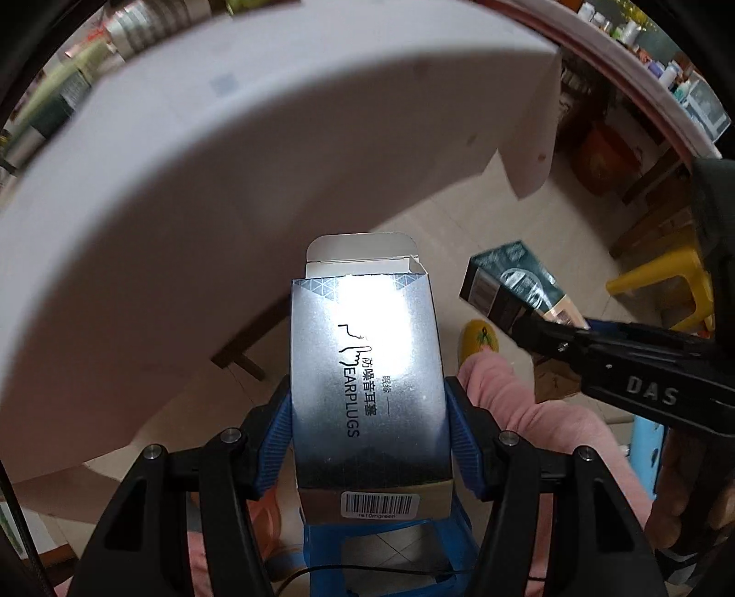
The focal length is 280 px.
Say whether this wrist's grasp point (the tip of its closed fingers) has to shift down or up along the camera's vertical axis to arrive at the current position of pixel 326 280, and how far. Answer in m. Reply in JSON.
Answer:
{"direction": "up", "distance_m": 0.047}

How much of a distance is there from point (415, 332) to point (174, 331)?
0.417 feet

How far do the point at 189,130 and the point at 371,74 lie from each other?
7.1 centimetres

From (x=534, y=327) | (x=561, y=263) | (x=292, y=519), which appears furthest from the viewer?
(x=561, y=263)

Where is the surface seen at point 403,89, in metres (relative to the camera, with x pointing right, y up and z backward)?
(0.016, 0.098, -0.097)

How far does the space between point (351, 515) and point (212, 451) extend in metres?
0.055

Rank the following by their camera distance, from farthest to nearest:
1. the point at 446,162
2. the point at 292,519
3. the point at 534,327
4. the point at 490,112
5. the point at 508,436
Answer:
the point at 292,519, the point at 446,162, the point at 490,112, the point at 534,327, the point at 508,436

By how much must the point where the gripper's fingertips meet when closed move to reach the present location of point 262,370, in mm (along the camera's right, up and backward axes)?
(-263, -117, -536)

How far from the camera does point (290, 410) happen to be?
0.322 feet

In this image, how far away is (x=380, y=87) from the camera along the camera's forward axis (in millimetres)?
90

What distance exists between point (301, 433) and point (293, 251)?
0.107 metres

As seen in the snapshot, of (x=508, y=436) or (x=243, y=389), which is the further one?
(x=243, y=389)

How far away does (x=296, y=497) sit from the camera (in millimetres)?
593

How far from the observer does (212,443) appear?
0.226 feet

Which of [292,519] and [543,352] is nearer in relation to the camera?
[543,352]

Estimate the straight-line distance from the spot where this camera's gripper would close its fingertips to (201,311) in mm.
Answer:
98

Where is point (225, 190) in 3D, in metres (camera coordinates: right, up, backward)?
(-0.052, 0.044, -0.088)

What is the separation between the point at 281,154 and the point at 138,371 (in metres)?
0.144

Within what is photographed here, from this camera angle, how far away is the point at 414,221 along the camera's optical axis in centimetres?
79.4

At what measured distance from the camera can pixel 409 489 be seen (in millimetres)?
85

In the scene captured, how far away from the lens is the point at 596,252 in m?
0.837

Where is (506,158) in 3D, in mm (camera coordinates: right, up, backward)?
(173, 188, -283)

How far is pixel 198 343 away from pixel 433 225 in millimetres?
754

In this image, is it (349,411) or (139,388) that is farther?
(139,388)

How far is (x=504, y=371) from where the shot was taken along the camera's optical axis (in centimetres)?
55.0

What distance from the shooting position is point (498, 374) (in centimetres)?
54.1

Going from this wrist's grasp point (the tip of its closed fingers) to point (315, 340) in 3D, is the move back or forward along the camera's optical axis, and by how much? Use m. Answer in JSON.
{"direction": "back", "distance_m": 0.027}
